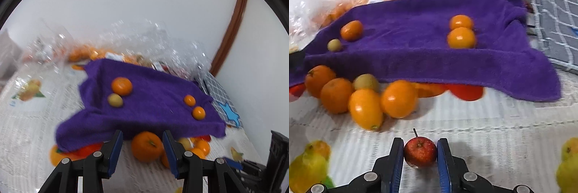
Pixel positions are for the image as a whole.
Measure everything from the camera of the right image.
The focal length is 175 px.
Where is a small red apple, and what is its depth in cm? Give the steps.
Location: (419, 152)
Edges: (412, 166), (428, 138)
Apparent size = sqrt((428 - 412)**2 + (166 - 138)**2) = 32 px
Physical size ~ 2.0 cm
Depth = focal length * physical size / apparent size = 175 * 2.0 / 32 = 10.9 cm
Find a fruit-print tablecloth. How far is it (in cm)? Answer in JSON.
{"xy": [502, 132], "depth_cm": 13.5}
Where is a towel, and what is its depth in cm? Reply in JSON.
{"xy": [417, 41], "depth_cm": 24.6}
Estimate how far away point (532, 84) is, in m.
0.142
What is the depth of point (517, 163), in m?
0.114
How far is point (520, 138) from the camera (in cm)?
12.7
